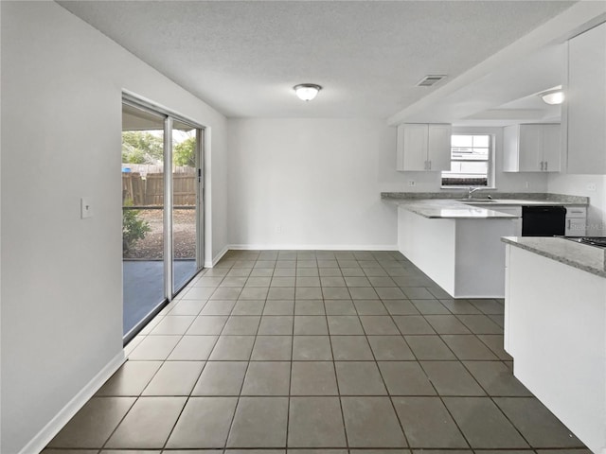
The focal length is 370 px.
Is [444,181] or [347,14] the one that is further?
[444,181]

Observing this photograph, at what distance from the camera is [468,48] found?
2846mm

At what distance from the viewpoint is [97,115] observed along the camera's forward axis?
2328mm

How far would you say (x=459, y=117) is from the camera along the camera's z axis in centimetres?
539

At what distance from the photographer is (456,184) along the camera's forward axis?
21.4 ft

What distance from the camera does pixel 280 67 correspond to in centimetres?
336

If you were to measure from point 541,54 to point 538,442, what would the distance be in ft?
8.13

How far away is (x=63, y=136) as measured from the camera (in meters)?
2.00

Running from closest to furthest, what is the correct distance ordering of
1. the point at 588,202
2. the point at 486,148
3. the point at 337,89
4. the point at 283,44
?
the point at 283,44 < the point at 337,89 < the point at 588,202 < the point at 486,148

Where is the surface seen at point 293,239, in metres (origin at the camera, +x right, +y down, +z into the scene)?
(-0.18, 0.23, 6.52)

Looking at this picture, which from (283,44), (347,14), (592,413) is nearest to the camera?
(592,413)

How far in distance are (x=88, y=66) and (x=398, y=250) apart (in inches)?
209

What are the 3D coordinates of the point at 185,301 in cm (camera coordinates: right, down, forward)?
(-125, 79, 387)

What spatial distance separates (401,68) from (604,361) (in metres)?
2.73

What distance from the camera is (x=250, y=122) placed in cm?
632

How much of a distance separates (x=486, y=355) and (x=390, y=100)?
3323 millimetres

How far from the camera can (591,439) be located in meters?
1.69

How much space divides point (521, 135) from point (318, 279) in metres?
4.21

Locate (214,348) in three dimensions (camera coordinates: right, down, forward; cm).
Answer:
(-68, 93, 281)

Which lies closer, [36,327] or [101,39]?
[36,327]

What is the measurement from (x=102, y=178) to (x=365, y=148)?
15.5 ft

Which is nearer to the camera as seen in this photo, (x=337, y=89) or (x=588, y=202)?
(x=337, y=89)

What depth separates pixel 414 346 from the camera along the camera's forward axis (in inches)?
111
